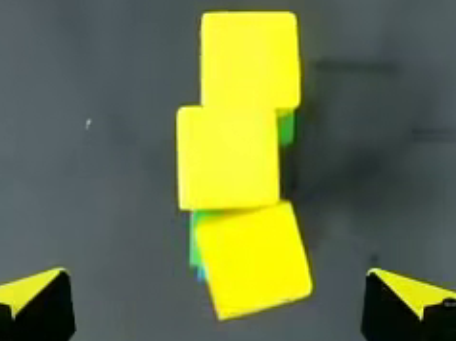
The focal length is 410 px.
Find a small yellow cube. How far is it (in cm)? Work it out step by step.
Position in the image: (248, 50)
Edges: (202, 62), (297, 62)
Size in pixels = 297 − 202 = 95 px
Real size ≈ 3.0 cm
Distance from the camera = focal length × real size / size in pixels = 410 × 3.0 / 95 = 12.9 cm
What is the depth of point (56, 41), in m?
0.212
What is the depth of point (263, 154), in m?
0.121
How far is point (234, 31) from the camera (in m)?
0.123
